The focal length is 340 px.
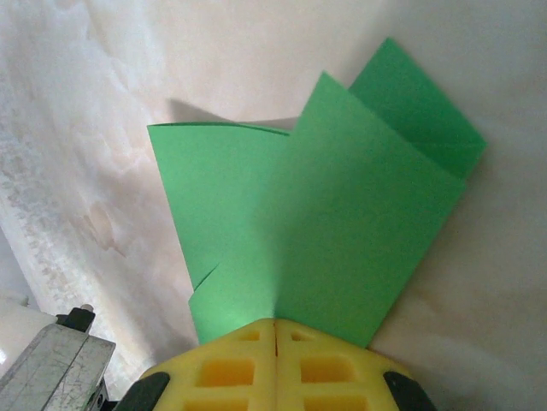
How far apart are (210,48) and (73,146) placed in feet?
0.381

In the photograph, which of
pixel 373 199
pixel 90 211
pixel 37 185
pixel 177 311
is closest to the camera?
pixel 373 199

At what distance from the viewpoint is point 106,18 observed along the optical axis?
96 millimetres

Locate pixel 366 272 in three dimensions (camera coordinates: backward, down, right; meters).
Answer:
(-0.064, 0.012, 0.018)

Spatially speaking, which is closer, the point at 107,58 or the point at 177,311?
the point at 107,58

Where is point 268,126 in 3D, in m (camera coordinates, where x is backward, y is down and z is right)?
(-0.069, -0.017, -0.001)

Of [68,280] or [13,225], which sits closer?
[68,280]

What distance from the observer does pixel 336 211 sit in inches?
2.50

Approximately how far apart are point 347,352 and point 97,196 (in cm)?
13.8

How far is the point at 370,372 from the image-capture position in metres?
0.064

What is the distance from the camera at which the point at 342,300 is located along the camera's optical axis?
71 millimetres

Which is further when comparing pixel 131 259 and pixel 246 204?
pixel 131 259

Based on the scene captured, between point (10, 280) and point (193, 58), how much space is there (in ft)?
2.401

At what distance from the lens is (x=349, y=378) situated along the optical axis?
0.068 metres

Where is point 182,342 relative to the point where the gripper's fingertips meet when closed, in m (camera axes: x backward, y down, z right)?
(-0.058, 0.025, -0.042)

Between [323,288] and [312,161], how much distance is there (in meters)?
0.028

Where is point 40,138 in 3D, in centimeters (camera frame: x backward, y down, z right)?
(-18.9, -4.0, -13.3)

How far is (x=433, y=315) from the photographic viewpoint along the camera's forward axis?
0.192 feet

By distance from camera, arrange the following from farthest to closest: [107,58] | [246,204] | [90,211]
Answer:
[90,211], [107,58], [246,204]

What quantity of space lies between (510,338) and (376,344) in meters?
0.026

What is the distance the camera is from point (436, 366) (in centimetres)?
6.2

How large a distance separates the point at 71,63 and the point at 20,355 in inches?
3.94

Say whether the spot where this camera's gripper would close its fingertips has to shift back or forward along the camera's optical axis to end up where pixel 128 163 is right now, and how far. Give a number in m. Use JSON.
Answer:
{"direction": "forward", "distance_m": 0.028}

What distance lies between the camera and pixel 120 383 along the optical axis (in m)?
0.309

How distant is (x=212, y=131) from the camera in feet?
0.260

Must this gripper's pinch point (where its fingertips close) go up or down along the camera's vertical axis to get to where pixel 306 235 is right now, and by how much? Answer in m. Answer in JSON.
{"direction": "up", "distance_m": 0.030}

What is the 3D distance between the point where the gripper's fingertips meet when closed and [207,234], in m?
0.035
